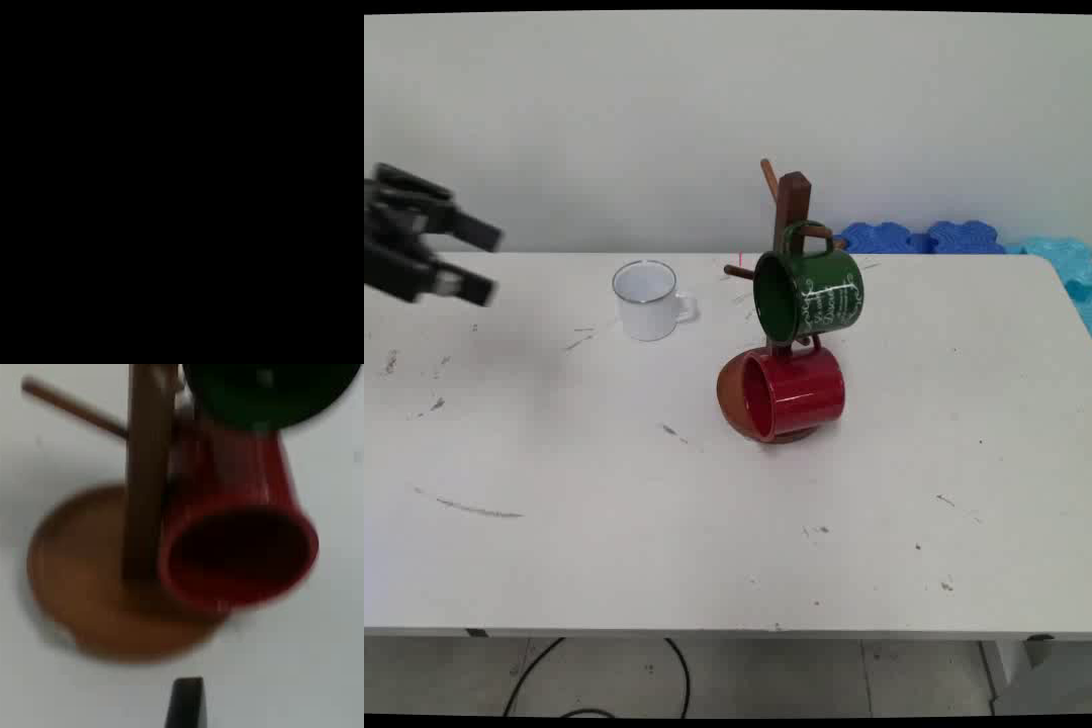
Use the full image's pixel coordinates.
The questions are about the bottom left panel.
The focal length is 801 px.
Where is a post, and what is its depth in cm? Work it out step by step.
Pixel: (150, 429)
Edge pixels: (128, 433), (170, 435)
Apparent span = √((170 - 128)² + (435 - 433)²) = 42 px
True span ≈ 2.3 cm
Depth = focal length · true span / apparent span = 801 · 2.3 / 42 = 43.9 cm
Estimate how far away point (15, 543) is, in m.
0.556
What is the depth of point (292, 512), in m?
0.444
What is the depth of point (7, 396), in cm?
63.4
